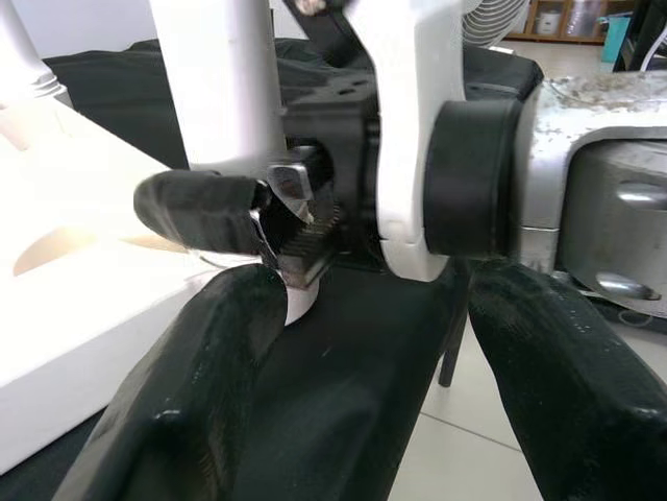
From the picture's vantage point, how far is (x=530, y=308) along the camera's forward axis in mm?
75

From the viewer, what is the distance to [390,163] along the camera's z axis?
0.094 m

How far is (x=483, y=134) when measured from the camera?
93mm

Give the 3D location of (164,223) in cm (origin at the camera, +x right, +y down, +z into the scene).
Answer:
(-4.9, -0.6, 11.8)

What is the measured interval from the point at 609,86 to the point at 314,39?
68 mm

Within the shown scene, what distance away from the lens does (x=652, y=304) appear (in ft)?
0.268

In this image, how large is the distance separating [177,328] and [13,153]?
0.279 m

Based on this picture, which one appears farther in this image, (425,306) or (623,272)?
(425,306)

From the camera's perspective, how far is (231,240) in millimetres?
104

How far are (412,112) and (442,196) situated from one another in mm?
19

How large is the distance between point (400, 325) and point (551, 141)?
110 mm

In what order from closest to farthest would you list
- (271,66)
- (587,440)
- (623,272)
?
1. (587,440)
2. (623,272)
3. (271,66)

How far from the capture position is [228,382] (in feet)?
0.210

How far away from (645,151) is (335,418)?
11.5 centimetres

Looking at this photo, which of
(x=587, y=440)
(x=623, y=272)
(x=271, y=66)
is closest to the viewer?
(x=587, y=440)

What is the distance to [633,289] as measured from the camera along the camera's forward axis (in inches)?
3.11

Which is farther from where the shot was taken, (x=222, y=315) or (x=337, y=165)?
(x=337, y=165)

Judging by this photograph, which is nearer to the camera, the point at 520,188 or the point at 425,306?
the point at 520,188

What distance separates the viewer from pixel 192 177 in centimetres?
11.4

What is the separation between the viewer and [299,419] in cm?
14.2

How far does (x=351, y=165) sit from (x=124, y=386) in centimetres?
6.6

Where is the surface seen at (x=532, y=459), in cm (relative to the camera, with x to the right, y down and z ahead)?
(3.3, 3.7, 7.2)

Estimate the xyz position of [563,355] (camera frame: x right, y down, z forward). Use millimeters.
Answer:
(33, 16, 63)
